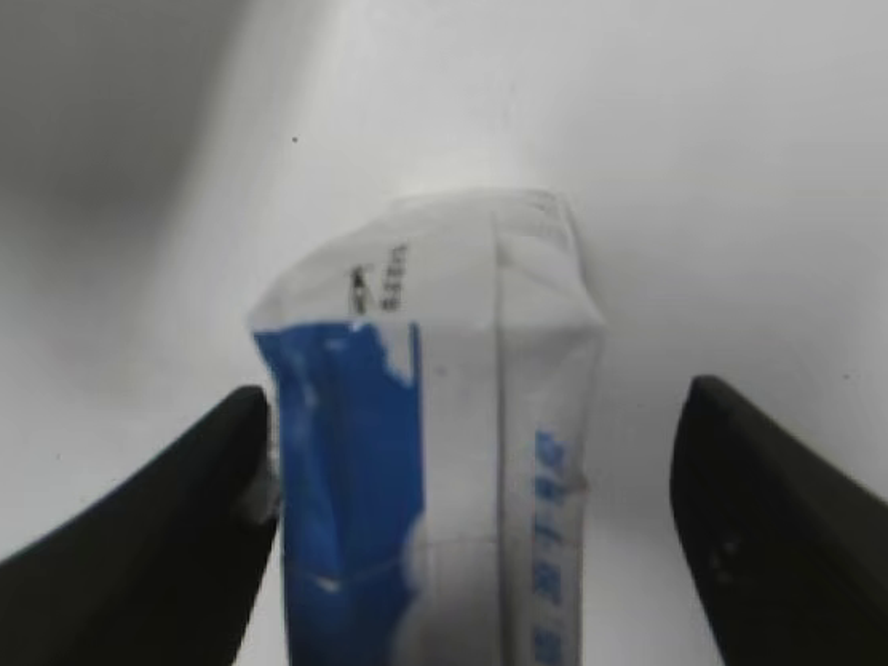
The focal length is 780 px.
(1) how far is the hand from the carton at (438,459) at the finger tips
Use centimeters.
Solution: 3.8 cm
